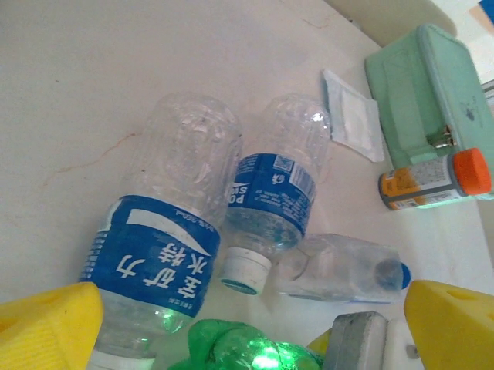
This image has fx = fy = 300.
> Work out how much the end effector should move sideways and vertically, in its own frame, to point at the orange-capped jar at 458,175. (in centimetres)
right: 22.5cm, down: 6.0cm
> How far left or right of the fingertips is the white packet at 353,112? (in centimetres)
right: 13.5cm
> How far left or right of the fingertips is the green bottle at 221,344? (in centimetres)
left: 1.5cm
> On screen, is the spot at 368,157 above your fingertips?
yes
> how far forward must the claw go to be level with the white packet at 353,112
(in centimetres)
33.0cm
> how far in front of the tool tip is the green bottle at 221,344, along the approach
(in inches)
1.4in
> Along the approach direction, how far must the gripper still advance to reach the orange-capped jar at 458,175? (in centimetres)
22.9cm
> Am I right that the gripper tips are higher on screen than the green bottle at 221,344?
yes
